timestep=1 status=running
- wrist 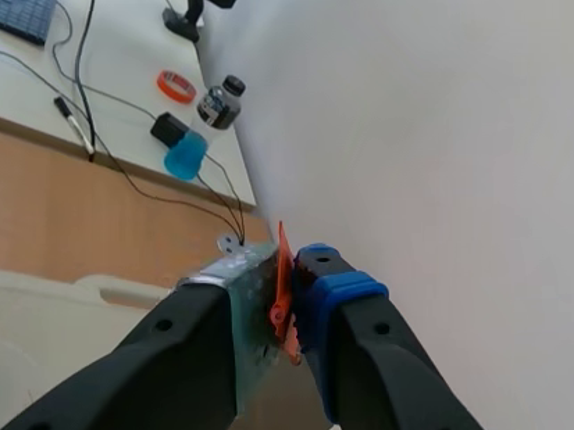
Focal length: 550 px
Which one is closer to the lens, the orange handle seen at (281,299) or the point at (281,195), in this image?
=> The orange handle seen at (281,299).
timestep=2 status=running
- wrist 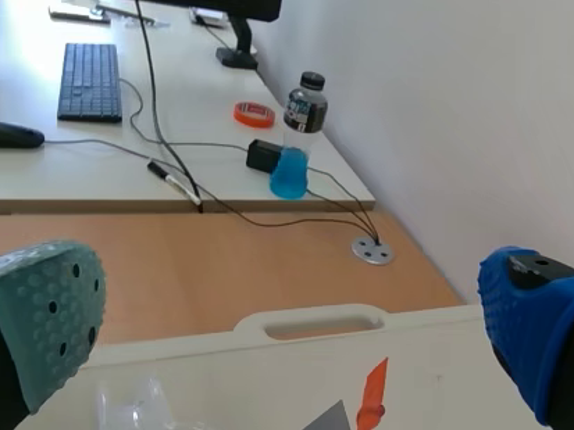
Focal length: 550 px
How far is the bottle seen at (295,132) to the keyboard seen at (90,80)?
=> 21 inches.
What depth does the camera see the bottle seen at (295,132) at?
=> 36 inches.
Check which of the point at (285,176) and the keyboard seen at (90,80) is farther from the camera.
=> The keyboard seen at (90,80).
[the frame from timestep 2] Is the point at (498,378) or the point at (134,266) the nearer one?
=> The point at (498,378).
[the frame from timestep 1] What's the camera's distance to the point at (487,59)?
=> 32 inches.
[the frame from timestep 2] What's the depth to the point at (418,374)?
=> 16 inches.
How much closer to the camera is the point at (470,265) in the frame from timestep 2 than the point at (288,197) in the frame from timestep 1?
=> 11 inches.
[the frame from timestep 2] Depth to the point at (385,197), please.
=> 42 inches.
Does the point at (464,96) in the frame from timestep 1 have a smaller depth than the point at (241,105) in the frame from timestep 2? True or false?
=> True.
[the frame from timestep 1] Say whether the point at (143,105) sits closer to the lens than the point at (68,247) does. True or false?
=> False.
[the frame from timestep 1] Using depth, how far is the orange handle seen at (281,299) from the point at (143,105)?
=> 44 inches.
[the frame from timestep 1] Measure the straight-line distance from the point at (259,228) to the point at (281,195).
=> 3 inches.
